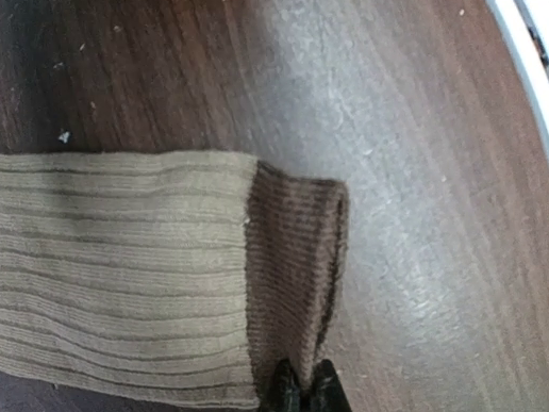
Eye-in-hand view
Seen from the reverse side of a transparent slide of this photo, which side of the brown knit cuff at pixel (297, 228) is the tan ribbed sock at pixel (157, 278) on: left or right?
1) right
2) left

1) right

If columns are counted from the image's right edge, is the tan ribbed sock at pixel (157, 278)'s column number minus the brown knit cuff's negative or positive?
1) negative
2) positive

2) positive

